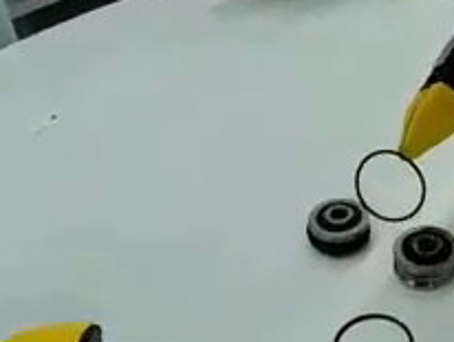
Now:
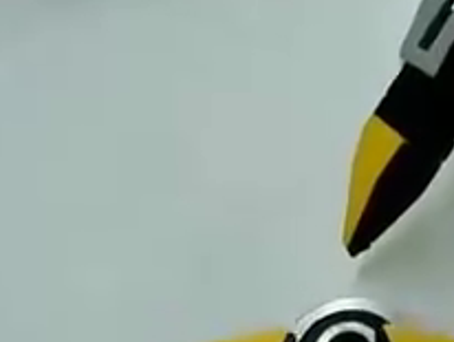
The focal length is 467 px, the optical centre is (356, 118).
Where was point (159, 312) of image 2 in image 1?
[259, 198]
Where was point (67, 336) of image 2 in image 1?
[206, 202]
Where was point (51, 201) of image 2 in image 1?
[205, 144]
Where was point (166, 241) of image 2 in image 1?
[270, 170]
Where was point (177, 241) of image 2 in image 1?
[276, 171]
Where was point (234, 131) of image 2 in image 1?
[320, 127]
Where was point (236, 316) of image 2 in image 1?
[297, 204]
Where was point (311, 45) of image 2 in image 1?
[379, 88]
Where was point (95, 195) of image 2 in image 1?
[234, 145]
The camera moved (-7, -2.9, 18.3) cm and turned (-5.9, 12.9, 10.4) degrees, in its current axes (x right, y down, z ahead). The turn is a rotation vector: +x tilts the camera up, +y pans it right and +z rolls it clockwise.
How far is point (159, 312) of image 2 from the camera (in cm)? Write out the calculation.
Same point in image 1: (259, 198)
Lens distortion: too large to triangulate
Estimated depth ≈ 16.0 cm
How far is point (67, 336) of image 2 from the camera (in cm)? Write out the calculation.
Same point in image 1: (206, 202)
Lens distortion: too large to triangulate
Estimated depth ≈ 15.0 cm
